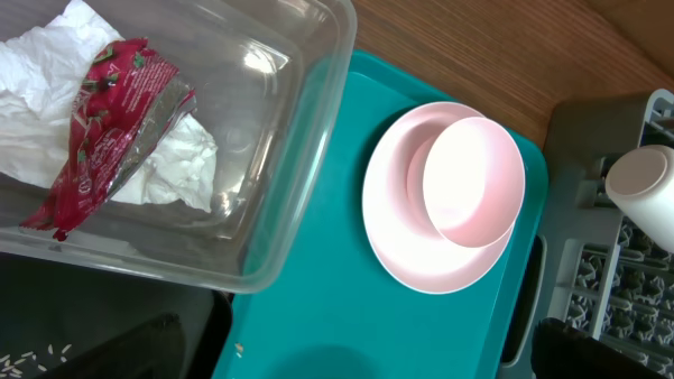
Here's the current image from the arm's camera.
Question: Relative to the claw's center line in the wrist camera, how far up or down is the teal tray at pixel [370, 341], in centimetres?
Answer: According to the wrist camera, the teal tray sits relative to the claw's center line at 20.6 cm down.

Question: Give the horizontal offset in the image from the fingertips to the teal tray. Measure in centimetres.
Answer: The side offset from the fingertips to the teal tray works out to 1.0 cm to the right.

Question: After going 30 cm forward, am I still short of the teal tray? Answer yes or no.
Answer: no

